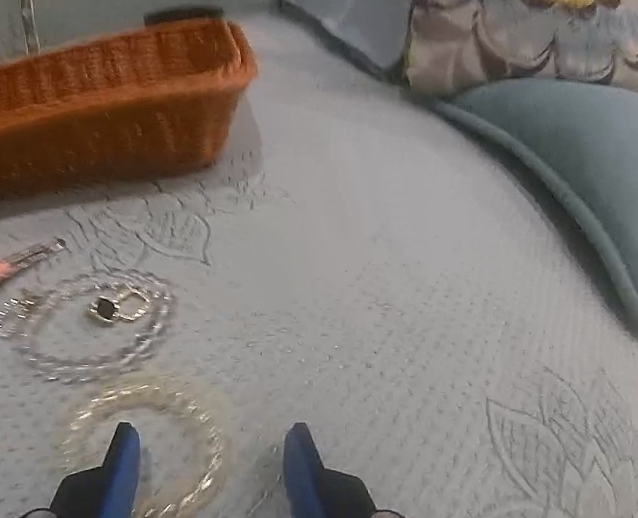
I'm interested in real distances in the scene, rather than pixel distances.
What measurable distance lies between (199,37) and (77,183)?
0.576 feet

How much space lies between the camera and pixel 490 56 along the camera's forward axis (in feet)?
1.118

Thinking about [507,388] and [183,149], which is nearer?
[507,388]

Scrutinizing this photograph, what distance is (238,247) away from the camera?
19.9 cm

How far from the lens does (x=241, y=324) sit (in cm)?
16.3

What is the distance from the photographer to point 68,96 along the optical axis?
0.323 meters

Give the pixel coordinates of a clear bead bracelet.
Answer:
(100, 331)

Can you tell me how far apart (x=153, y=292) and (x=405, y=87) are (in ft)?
1.291

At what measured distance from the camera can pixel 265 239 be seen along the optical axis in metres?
0.206

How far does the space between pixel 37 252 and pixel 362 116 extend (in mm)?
265

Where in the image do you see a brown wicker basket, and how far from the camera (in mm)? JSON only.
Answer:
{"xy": [71, 112], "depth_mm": 181}

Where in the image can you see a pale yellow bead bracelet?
[154, 439]

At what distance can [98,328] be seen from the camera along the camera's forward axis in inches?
6.07

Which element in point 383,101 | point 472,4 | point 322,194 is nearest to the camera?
point 322,194

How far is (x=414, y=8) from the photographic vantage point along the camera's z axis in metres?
0.364

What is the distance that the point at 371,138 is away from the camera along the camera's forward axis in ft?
1.045

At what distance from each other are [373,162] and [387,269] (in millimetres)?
109

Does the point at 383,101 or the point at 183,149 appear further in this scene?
the point at 383,101

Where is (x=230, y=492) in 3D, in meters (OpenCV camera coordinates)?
(-0.023, 0.065, 0.112)

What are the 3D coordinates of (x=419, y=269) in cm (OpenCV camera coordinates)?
(4.6, 0.4, 20.4)
